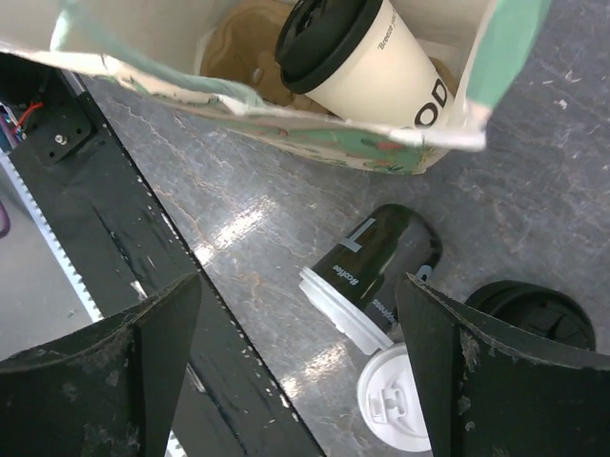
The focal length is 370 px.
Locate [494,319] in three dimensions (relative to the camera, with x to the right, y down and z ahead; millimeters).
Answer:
(50, 23, 96)

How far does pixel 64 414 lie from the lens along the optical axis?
0.208 ft

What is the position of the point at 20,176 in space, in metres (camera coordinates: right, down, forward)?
(-0.317, -0.059, 0.413)

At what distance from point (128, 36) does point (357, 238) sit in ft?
0.697

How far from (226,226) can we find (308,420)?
0.199m

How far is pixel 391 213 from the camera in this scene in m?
0.293

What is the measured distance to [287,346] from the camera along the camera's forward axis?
0.350 metres

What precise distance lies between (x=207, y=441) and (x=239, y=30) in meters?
0.385

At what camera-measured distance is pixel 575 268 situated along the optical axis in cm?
31.0

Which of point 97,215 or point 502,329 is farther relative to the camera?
point 97,215

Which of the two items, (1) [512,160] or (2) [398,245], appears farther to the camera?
(1) [512,160]

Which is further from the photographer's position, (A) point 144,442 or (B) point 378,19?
(B) point 378,19

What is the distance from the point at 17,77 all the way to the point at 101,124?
8.5 cm

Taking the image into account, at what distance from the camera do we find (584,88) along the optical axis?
1.041 feet

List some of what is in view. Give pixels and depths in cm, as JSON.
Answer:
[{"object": "pale black-lidded paper cup", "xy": [381, 77], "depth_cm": 23.5}]

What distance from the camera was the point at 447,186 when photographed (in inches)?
13.11

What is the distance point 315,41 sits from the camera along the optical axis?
222 mm

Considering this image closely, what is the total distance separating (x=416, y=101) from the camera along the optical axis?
0.834ft
